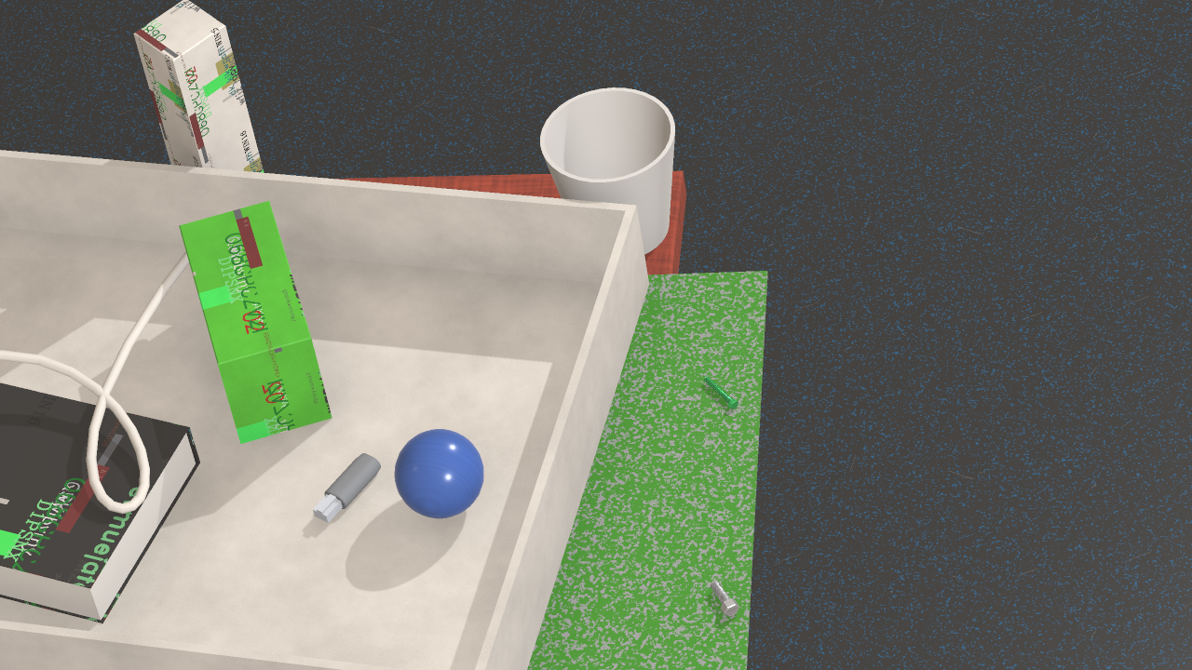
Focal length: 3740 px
### I need to know which of the bolt at (725, 601) and pixel (902, 443) is farther from the camera.
Pixel (902, 443)

### What's the distance to pixel (690, 546) from the camera position in cm? No need to be exact. Spell it out.
Two hundred thirty-four centimetres

### Can you estimate how far the bolt at (725, 601) is from pixel (690, 546) in cm? No need to be exact. Spell it out.
Six centimetres

### Which is further into the scene, the box at (197, 90) or pixel (695, 252)?
Pixel (695, 252)

### dist the ball at (439, 474) to the box at (197, 90) in cm? No need to be exact. Spell it out.
Thirty-four centimetres

### Let me know whether pixel (407, 298) is farther from the camera than 200 centimetres.
Yep

